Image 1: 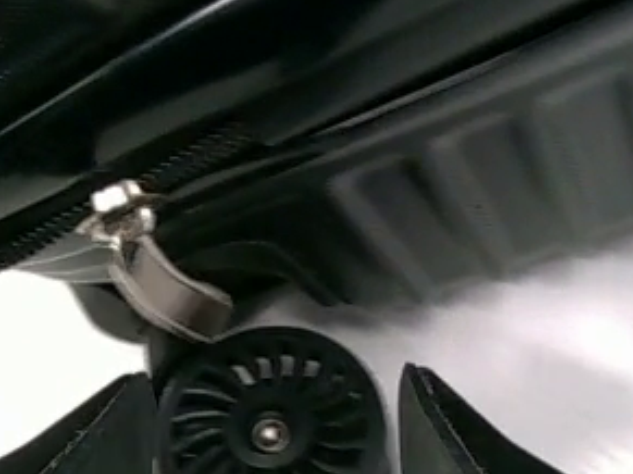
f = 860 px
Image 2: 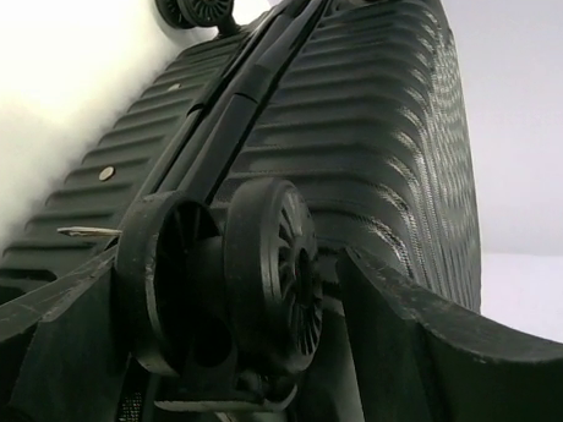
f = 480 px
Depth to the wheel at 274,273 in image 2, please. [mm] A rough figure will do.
112 millimeters

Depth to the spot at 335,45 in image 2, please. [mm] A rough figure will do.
297 millimeters

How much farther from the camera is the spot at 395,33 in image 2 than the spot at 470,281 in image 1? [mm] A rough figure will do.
62 millimeters

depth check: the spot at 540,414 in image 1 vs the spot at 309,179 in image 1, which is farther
The spot at 540,414 in image 1

